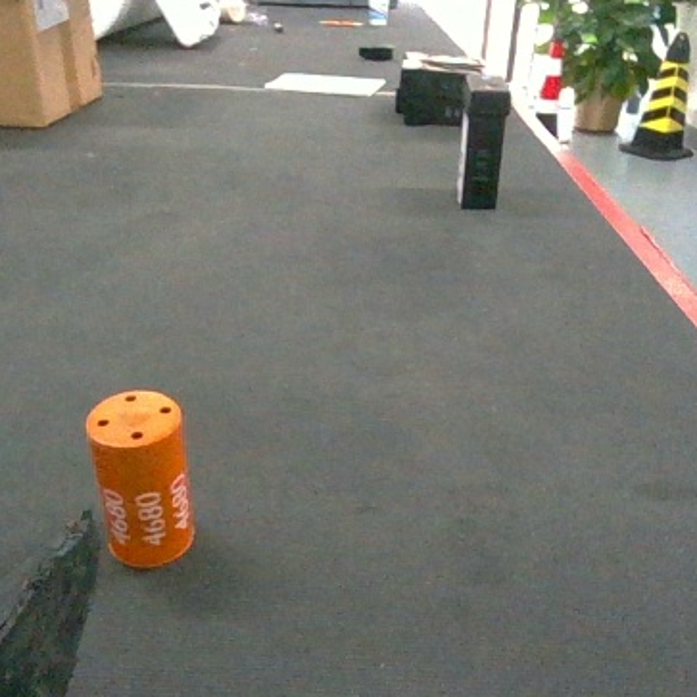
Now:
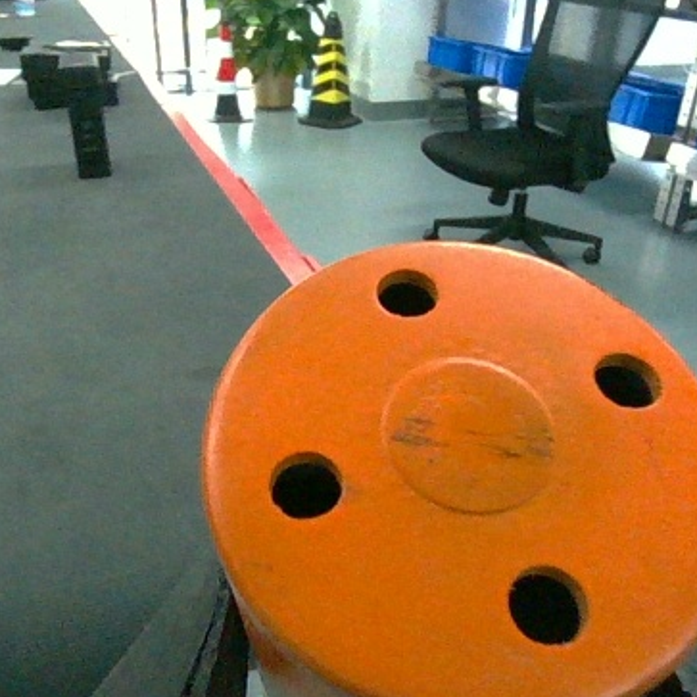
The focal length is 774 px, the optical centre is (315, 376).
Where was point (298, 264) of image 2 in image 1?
out of view
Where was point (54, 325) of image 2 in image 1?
[463, 386]
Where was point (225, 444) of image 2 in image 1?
moved
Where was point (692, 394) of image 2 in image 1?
out of view
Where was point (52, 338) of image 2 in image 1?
[464, 403]
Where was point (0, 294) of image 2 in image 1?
[399, 336]
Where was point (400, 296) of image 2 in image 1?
moved
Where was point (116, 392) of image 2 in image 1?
[549, 492]
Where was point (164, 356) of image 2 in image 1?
[597, 452]
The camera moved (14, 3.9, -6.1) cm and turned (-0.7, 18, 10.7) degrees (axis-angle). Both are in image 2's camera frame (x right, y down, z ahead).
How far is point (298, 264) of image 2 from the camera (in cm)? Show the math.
Same point in image 1: out of view, so can't triangulate
Depth: about 75.4 cm
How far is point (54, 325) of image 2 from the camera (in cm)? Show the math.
Same point in image 1: (463, 386)
Lens distortion: small
Corrected for the turn = (463, 386) rotated by (0.7, -18, -10.7) degrees = (217, 372)
Shift in x = 217 - 54 = 163 px
Pixels from centre = 217 - 315 = -98 px
Depth = (focal length * move right - pixels from centre * move ahead) / shift = (774 * 14 - (-98) * (-6.1)) / 163 = (10836 - 597.8) / 163 = 10238.2 / 163 = 62.8 cm
